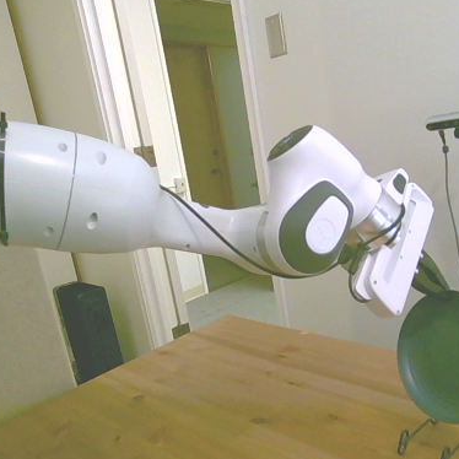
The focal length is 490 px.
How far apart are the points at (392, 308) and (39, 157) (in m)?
0.428
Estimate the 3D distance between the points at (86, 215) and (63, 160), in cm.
4.9
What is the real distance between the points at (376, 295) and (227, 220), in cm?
21.1
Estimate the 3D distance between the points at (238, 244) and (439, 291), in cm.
30.6
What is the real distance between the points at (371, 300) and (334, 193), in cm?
15.8
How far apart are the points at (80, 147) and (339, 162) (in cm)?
28.0
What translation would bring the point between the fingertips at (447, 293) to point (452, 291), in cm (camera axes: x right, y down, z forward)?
0.4, -0.4, -1.0
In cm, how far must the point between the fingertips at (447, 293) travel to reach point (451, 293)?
1.3
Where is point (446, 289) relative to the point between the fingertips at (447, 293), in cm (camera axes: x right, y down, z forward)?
-0.8, -0.8, -1.9
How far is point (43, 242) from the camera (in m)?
0.426
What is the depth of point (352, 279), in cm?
61.8
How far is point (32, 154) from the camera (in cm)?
39.6
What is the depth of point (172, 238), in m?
0.570
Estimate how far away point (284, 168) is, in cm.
55.6
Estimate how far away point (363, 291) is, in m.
0.619
